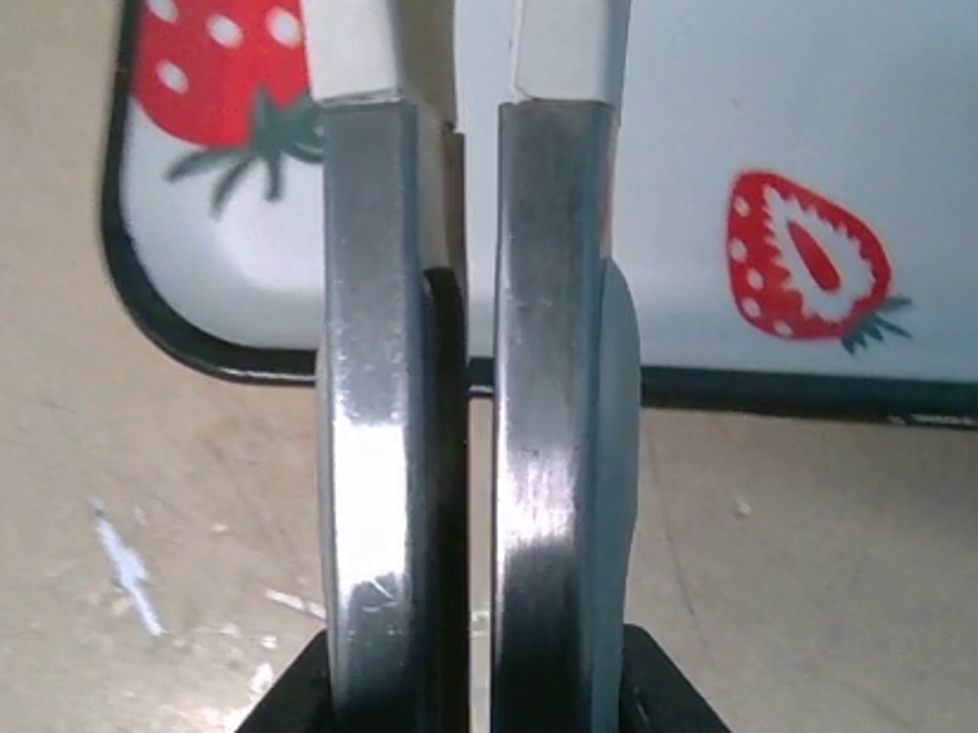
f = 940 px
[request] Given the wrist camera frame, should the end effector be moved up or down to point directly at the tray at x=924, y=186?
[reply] Per the wrist feed, pointing the jaws at the tray at x=924, y=186 needs a move up.
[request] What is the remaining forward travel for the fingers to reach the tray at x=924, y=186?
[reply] Only counting the approach direction, the tray at x=924, y=186 is forward of the fingertip plane by 111 millimetres.
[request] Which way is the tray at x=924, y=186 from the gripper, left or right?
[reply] Measured against the claw, the tray at x=924, y=186 lies right.
